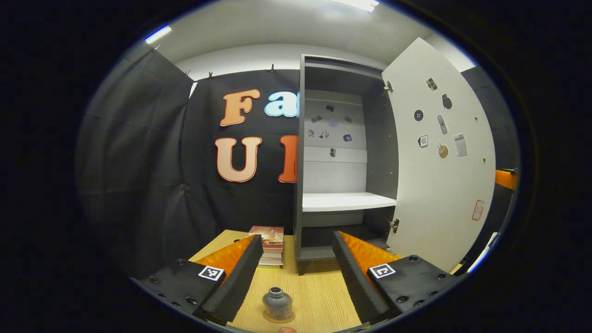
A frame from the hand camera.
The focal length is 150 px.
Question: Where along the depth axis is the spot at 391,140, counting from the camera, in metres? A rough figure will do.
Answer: 0.47 metres.

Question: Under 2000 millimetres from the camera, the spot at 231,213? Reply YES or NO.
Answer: YES.

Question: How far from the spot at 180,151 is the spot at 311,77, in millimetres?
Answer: 964 millimetres.

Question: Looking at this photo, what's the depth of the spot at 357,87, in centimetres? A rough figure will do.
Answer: 58 centimetres.

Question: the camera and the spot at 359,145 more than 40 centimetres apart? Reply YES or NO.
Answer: YES.

